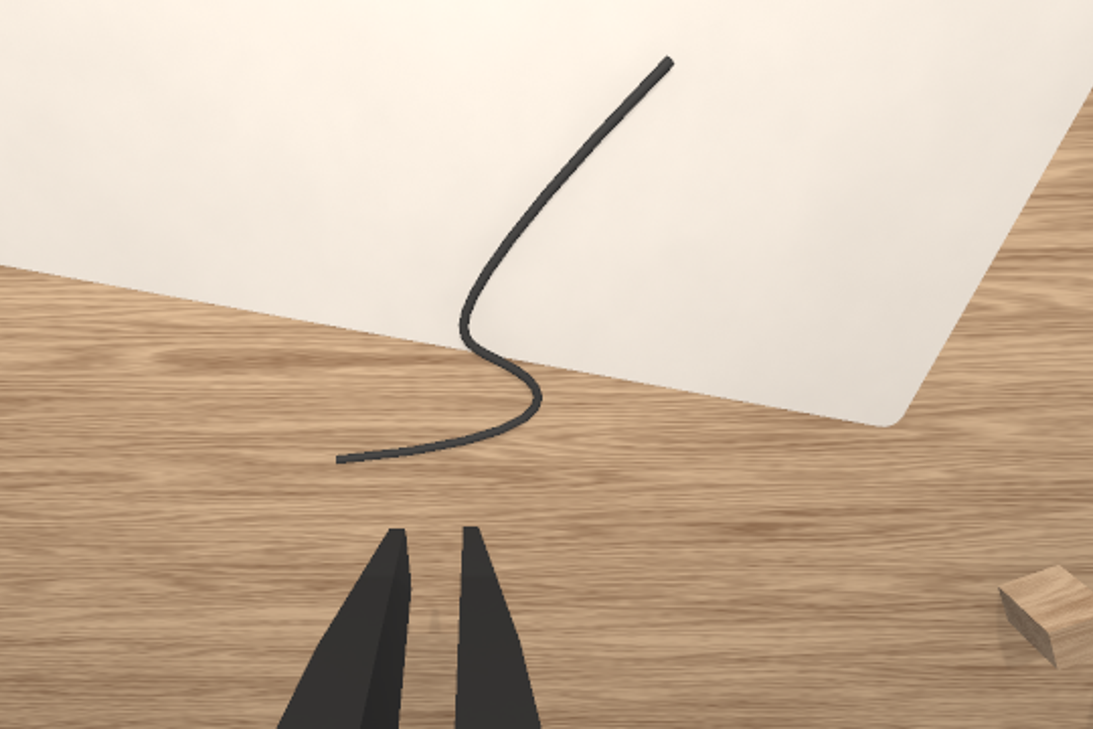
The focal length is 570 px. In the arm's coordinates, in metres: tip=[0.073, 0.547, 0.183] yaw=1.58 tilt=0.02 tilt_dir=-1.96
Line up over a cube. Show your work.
Cube: at (1061, 616)
Going straight down, the gripper lands at: (467, 283)
Gap right in the picture ≈ 0.335 m
Gap up in the picture ≈ -0.201 m
Picture right, in the arm's axes = (cos(yaw), sin(yaw)) = (cos(1.58), sin(1.58)) = (-0.009, 1.000)
Picture up, in the arm's axes = (-sin(yaw), cos(yaw)) = (-1.000, -0.009)
Move = gap right · picture right + gap up · picture up = 0.335 · (-0.009, 1.000) + (-0.201) · (-1.000, -0.009) = (0.198, 0.337) m
New position = tip + move = (0.073, 0.547) + (0.198, 0.337) = (0.271, 0.884) m
Length of the move = √(0.198² + 0.337²) = 0.391 m
Lined up before moving (within 0.02 m)? 0.391 ≥ 0.02, so no
